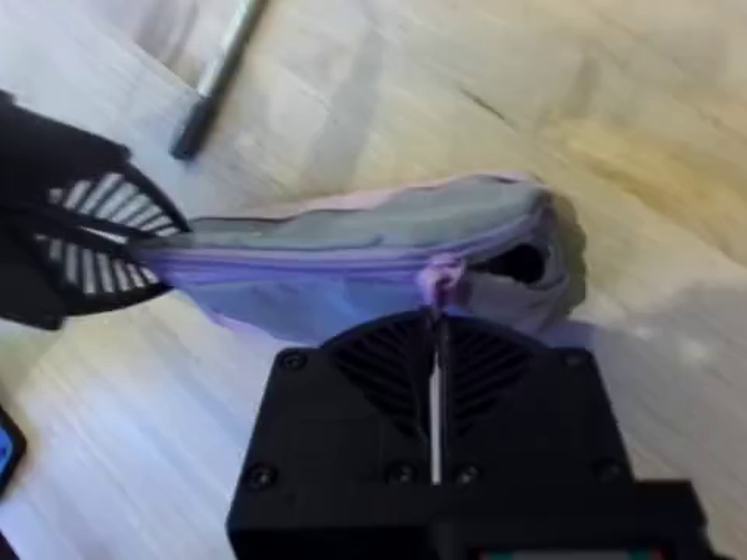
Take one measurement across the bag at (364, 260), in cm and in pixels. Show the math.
Physical size ≈ 18.3 cm
Opposite edges: (154, 272), (560, 249)
Size in pixels = √((560 − 154)² + (272 − 249)²) = 407 px
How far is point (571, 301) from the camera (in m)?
0.283
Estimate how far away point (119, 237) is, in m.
0.271
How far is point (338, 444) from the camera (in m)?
0.118
